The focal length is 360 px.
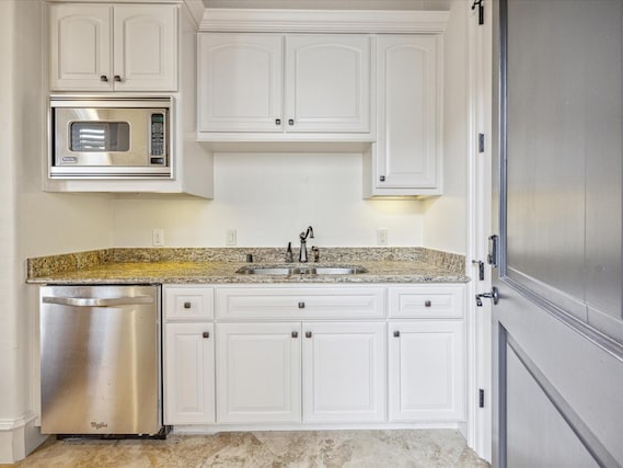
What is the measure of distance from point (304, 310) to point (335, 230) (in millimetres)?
869

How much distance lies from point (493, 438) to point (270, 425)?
1.26 m

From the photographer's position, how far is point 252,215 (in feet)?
8.72

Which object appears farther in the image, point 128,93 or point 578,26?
point 128,93

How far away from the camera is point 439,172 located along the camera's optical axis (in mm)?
2282

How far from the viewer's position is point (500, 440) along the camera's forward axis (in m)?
1.06

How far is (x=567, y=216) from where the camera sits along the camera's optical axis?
0.68 m

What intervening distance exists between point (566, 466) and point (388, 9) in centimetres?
238

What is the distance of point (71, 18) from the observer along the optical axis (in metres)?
1.95

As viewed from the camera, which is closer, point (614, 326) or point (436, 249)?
point (614, 326)

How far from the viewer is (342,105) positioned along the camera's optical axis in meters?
2.27

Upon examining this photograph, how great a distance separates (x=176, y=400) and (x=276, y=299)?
76 centimetres

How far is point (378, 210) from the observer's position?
268cm

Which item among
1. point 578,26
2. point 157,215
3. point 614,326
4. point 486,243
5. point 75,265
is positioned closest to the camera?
point 614,326

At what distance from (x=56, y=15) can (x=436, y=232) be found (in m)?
2.54

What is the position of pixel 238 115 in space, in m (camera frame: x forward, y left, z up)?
(2.24, 0.46, 0.74)

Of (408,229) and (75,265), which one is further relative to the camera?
(408,229)

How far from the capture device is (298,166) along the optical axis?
265cm

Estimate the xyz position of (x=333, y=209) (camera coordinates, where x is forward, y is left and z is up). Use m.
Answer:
(2.67, -0.16, 0.18)

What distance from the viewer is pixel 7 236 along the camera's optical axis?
1.78m

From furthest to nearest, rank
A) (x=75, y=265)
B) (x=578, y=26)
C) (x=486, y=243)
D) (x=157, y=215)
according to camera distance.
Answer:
1. (x=157, y=215)
2. (x=75, y=265)
3. (x=486, y=243)
4. (x=578, y=26)

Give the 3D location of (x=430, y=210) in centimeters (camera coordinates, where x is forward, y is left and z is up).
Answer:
(251, -83, 16)

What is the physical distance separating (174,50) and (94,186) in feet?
2.87
